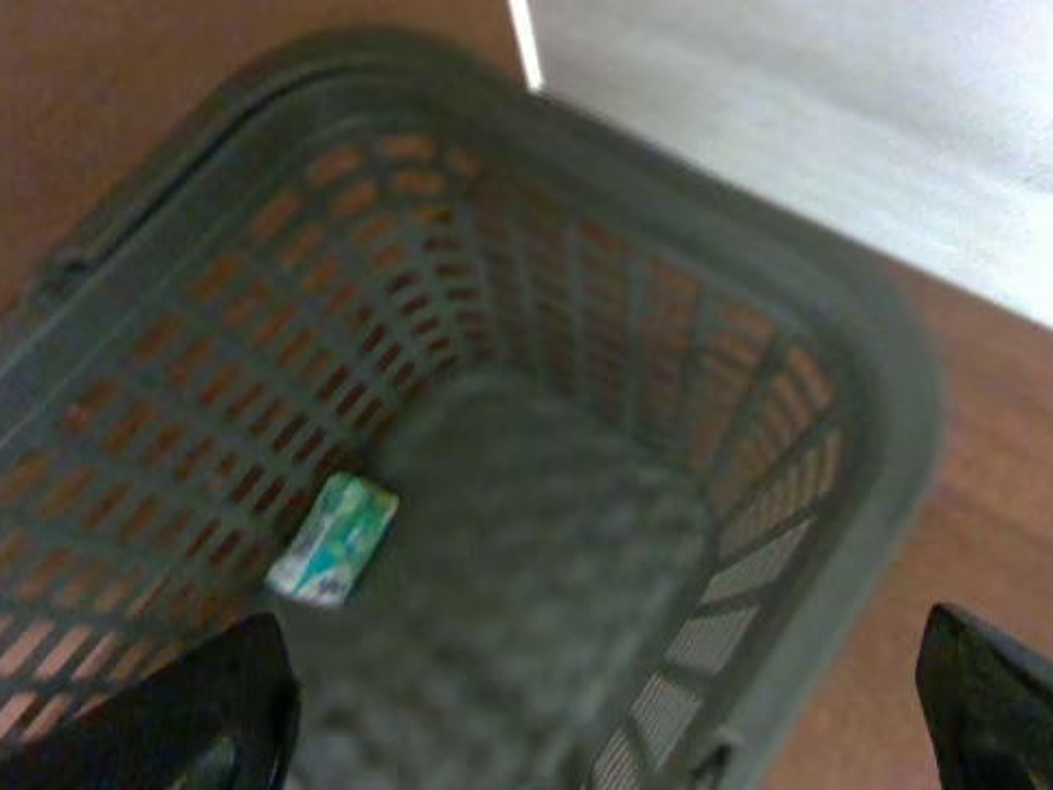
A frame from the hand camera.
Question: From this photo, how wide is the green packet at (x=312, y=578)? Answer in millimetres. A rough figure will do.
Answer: 45

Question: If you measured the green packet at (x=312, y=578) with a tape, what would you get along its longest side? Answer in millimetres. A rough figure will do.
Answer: 78

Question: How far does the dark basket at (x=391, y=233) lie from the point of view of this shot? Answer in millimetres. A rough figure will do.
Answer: 363

